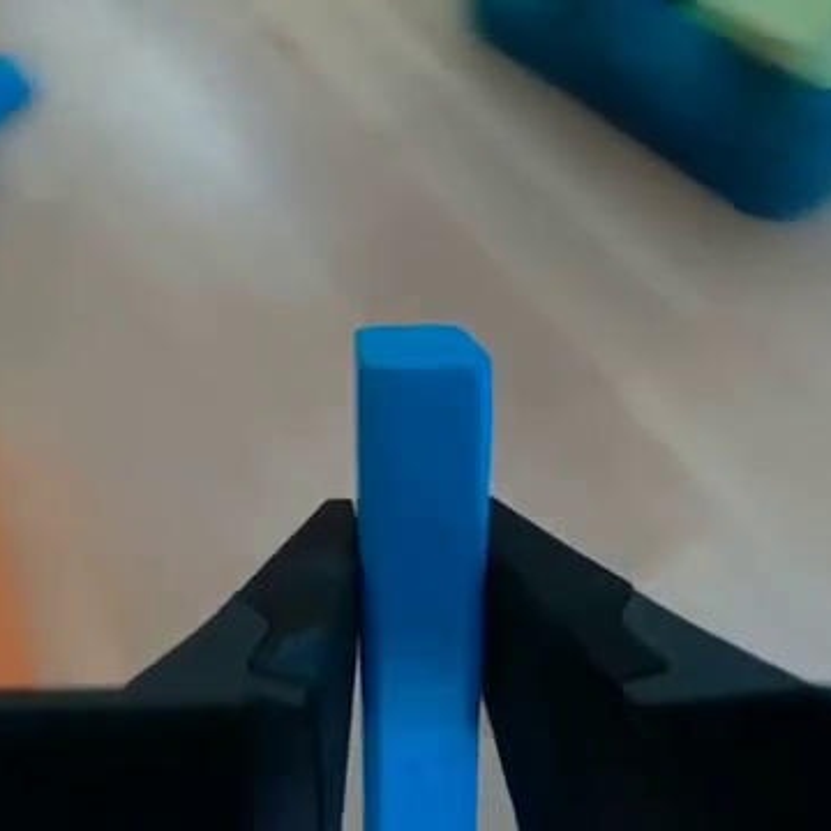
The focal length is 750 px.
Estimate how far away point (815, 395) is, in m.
0.228
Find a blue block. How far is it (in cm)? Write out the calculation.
Location: (423, 499)
Opposite edges: (363, 578), (483, 578)
Size in the image = 483 - 363 = 120 px
True size ~ 1.4 cm
Distance from the camera = focal length * true size / size in the image = 750 * 1.4 / 120 = 8.8 cm
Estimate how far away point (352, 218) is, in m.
0.300
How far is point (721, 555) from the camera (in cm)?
21.9
